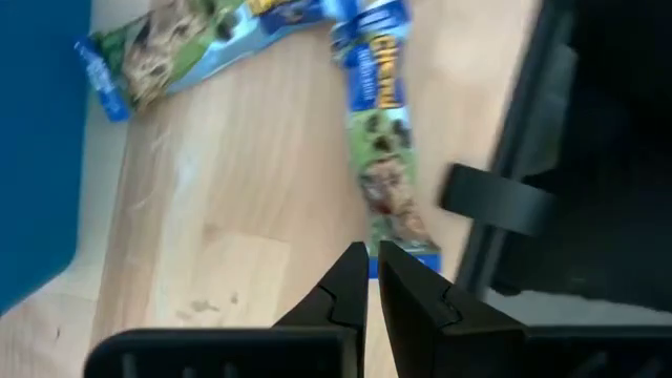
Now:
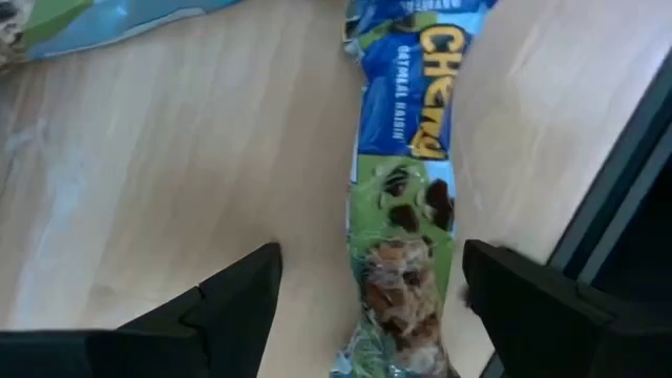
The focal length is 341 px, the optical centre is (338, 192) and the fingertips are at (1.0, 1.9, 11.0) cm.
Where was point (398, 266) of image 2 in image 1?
[384, 174]
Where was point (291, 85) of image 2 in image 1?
[305, 86]
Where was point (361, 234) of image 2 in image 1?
[359, 159]
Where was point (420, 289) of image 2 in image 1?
[399, 186]
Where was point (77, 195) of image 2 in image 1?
[191, 169]
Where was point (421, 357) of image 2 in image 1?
[407, 227]
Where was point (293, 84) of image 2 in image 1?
[306, 85]
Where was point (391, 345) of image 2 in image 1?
[389, 223]
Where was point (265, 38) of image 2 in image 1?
[288, 62]
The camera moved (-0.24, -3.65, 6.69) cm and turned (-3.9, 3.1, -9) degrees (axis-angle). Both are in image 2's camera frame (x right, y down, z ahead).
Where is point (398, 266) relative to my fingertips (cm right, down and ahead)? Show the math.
Same point in image 1: (384, 174)
Lens distortion: small
Without the rotation = (384, 174) rotated by (3.9, -3.1, 9) degrees = (370, 157)
Shift in y = 157 - 266 = -109 px
Pixels from centre = 157 - 192 = -35 px
Depth = (focal length * move down - pixels from centre * move ahead) / shift = (341 * (-3.65) - (-35) * 6.69) / (-109) = (-1244.65 - (-234.15)) / (-109) = -1010.5 / (-109) = 9.3 cm
Right of the camera = (x - centre x) * depth / focal length = (398 - 338) * 9.3 / 341 = 1.6 cm
Down from the camera = (y - centre y) * depth / focal length = (266 - 192) * 9.3 / 341 = 2.0 cm
From the fingertips = (right, down, depth) - fingertips = (1.6, 2.0, 9.3) - (1.0, 1.9, 11.0) = (0.6, 0.1, -1.7) cm
Between the fingers? yes
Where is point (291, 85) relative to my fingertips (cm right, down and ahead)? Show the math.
Same point in image 1: (305, 86)
Lens distortion: small
Without the rotation = (305, 86) rotated by (3.9, -3.1, 9) degrees = (305, 54)
Shift in y = 54 - 85 = -31 px
Pixels from centre = 54 - 192 = -138 px
Depth = (focal length * move down - pixels from centre * move ahead) / shift = (341 * (-3.65) - (-138) * 6.69) / (-31) = (-1244.65 - (-923.22)) / (-31) = -321.43 / (-31) = 10.4 cm
Right of the camera = (x - centre x) * depth / focal length = (291 - 338) * 10.4 / 341 = -1.4 cm
Down from the camera = (y - centre y) * depth / focal length = (85 - 192) * 10.4 / 341 = -3.3 cm
From the fingertips = (right, down, depth) - fingertips = (-1.4, -3.3, 10.4) - (1.0, 1.9, 11.0) = (-2.4, -5.2, -0.6) cm
Between the fingers? no
